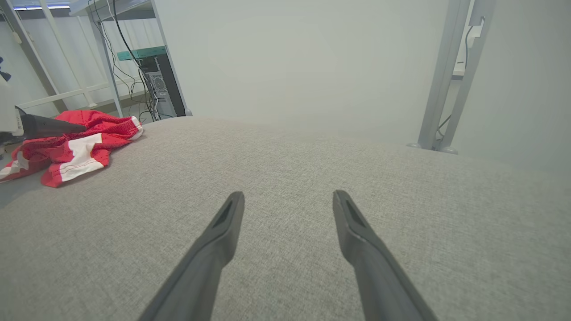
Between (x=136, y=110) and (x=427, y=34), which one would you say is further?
(x=136, y=110)

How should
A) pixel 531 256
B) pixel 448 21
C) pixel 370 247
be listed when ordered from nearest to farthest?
pixel 370 247
pixel 531 256
pixel 448 21

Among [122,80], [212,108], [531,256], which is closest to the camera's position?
[531,256]

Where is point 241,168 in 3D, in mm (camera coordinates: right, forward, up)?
(-48, 234, 10)

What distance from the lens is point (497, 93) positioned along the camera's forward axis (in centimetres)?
40.4

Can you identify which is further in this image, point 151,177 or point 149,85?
point 149,85

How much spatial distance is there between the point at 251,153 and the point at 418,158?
0.18 m

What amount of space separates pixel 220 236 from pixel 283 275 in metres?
0.06

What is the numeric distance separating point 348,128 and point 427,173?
42.9cm

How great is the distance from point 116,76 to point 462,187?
2.13 meters

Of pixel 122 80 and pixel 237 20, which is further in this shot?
pixel 122 80

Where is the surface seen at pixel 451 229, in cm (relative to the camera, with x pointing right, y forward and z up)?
(10.6, 14.0, -3.3)

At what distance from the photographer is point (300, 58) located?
0.59 meters

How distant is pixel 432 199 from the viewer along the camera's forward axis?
6.56 inches

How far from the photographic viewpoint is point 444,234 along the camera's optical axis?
0.14 m

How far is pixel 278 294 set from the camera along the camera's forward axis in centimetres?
11.5

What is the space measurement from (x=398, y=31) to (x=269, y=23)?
13.29 inches

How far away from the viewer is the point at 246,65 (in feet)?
2.31

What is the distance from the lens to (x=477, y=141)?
45.8 cm

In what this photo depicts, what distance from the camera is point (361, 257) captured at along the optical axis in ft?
0.25

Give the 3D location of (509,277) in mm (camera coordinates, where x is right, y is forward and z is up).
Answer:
(117, 110, -52)

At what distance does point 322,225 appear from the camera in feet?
0.50

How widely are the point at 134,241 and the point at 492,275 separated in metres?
0.22
